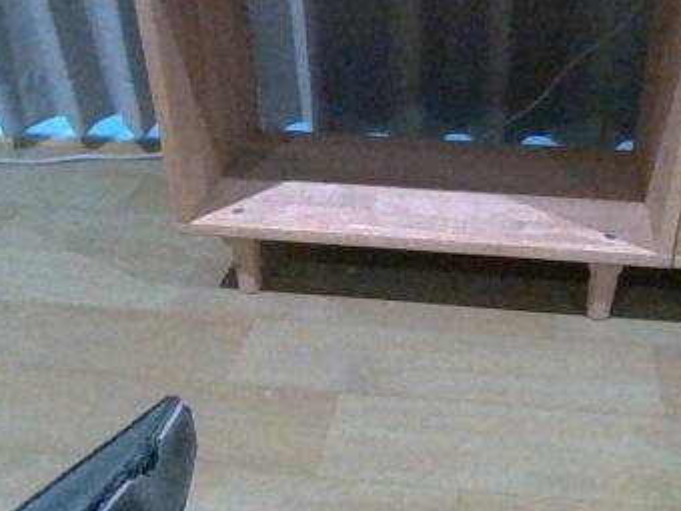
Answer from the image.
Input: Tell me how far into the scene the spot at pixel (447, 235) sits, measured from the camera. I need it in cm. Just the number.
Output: 97.0
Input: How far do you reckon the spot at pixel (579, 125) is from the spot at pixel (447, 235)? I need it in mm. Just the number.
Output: 374
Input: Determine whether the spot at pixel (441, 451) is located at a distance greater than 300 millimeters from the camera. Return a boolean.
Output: True
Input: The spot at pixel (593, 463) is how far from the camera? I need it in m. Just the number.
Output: 0.792
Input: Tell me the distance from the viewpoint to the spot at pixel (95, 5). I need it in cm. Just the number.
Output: 134.5
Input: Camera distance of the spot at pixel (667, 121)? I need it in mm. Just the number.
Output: 904
